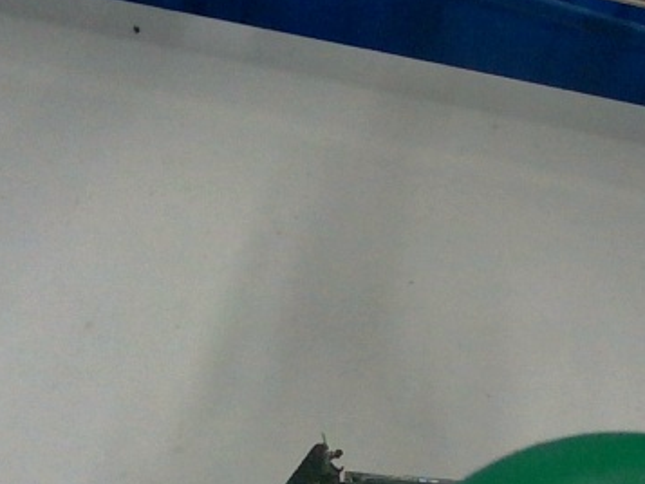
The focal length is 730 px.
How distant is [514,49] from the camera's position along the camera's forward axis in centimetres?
69.4

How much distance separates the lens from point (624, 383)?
11.17 inches

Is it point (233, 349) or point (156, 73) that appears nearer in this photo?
point (233, 349)

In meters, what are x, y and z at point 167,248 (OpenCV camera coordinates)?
(-0.066, 0.003, 0.319)

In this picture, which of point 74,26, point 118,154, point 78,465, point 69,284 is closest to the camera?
point 78,465

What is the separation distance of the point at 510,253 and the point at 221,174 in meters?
0.140

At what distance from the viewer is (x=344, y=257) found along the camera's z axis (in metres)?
0.320

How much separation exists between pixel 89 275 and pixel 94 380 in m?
0.051

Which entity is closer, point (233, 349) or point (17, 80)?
point (233, 349)

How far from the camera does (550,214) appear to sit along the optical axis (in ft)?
1.138

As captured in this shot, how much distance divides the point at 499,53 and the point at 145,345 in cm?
52.6

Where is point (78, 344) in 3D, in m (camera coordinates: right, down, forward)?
(-0.092, 0.039, 0.285)

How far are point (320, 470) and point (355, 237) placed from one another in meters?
0.247

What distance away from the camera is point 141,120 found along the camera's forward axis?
374 millimetres

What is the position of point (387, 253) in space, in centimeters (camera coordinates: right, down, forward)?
(2.9, 0.5, 32.3)

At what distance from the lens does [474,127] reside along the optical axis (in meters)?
0.385

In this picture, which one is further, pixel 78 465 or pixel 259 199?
pixel 259 199

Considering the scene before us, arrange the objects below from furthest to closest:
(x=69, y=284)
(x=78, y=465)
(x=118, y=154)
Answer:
1. (x=118, y=154)
2. (x=69, y=284)
3. (x=78, y=465)

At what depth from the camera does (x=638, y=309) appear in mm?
310

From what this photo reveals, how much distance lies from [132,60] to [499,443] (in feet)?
0.907

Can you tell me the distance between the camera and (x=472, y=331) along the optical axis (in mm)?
297

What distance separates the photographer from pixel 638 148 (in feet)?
1.264
